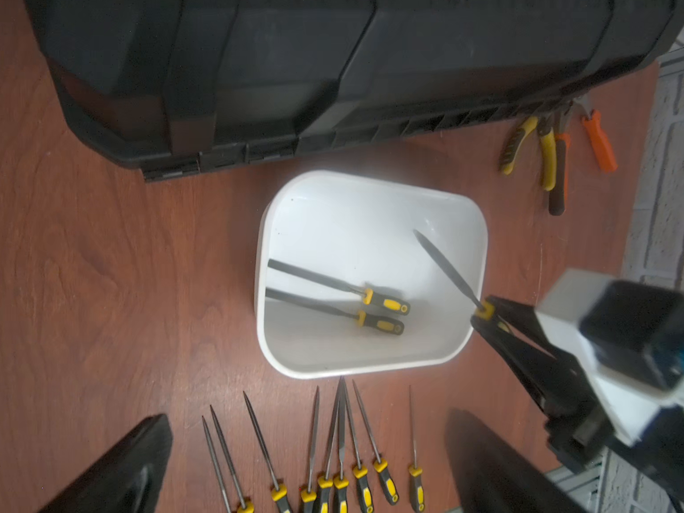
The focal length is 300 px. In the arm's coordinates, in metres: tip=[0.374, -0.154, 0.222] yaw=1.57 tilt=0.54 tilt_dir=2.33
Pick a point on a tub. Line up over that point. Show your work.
Tub: pixel (352, 210)
Going straight down, the gripper lands at: (223, 287)
Gap right in the picture: about 0.137 m
Gap up in the picture: about 0.068 m
Picture right, in the arm's axes = (cos(yaw), sin(yaw)) = (cos(1.57), sin(1.57)) = (0.001, 1.000)
Picture up, in the arm's axes = (-sin(yaw), cos(yaw)) = (-1.000, 0.001)
Move = gap right * picture right + gap up * picture up = 0.137 * (0.001, 1.000) + 0.068 * (-1.000, 0.001) = (-0.068, 0.137) m
Goal = tip + move = (0.374, -0.154) + (-0.068, 0.137) = (0.306, -0.017) m
Length of the move = sqrt((-0.068)^2 + 0.137^2) = 0.153 m
Lined up before moving (within 0.02 m)? 0.153 >= 0.02, so no
